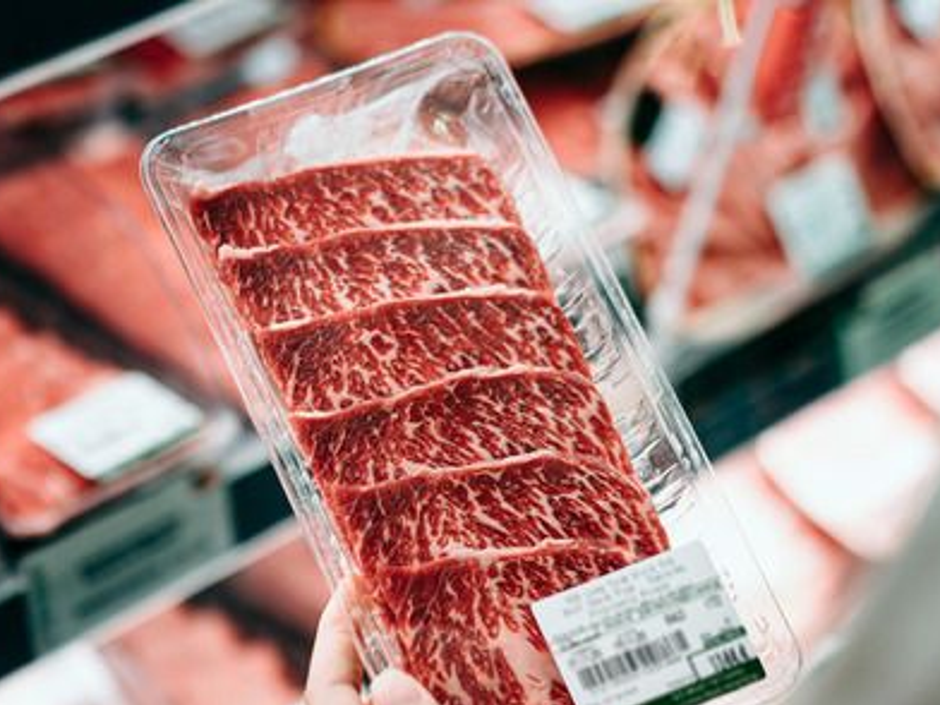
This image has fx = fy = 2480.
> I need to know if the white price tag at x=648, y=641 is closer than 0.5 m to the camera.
No
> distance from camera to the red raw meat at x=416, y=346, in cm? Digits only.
86.7
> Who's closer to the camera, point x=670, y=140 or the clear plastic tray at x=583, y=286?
clear plastic tray at x=583, y=286
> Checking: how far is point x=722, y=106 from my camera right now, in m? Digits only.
1.376
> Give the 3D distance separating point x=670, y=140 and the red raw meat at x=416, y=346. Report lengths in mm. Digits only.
551
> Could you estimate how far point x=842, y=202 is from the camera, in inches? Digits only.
54.7
